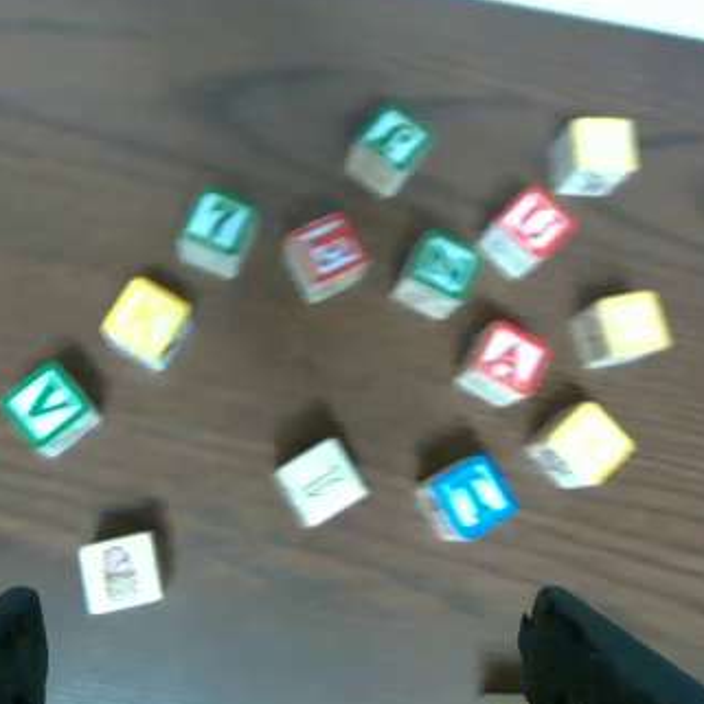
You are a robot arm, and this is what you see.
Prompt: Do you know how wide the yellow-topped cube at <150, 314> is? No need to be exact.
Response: About 4cm across.

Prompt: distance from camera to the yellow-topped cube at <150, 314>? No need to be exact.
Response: Approximately 33cm.

